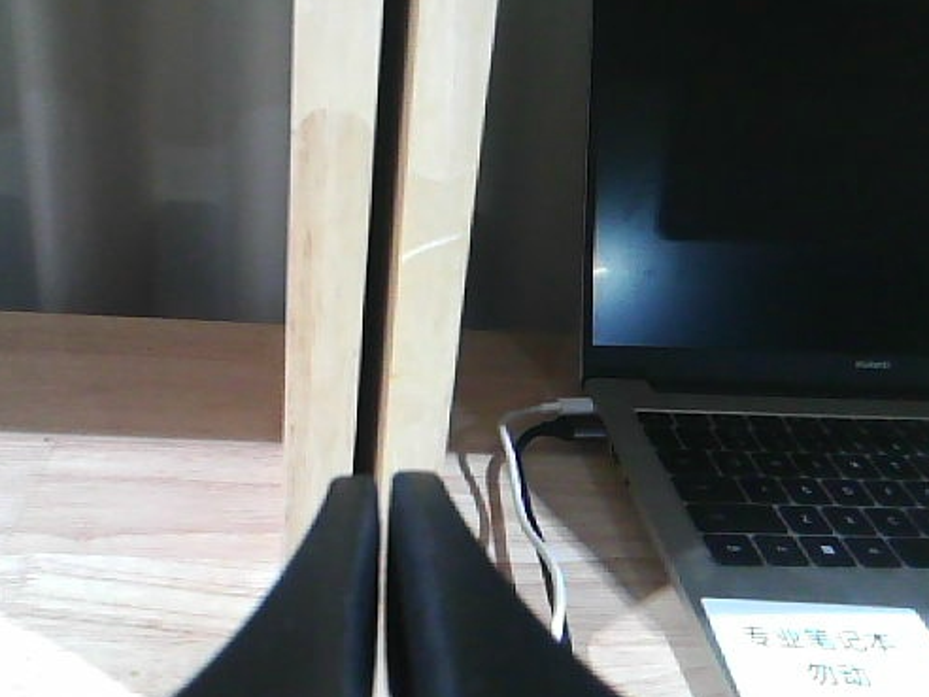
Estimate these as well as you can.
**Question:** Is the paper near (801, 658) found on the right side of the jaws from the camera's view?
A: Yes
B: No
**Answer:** A: Yes

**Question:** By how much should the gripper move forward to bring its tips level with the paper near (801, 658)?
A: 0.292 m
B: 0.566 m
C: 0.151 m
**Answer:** C: 0.151 m

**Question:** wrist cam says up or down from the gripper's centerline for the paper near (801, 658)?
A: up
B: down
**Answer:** B: down

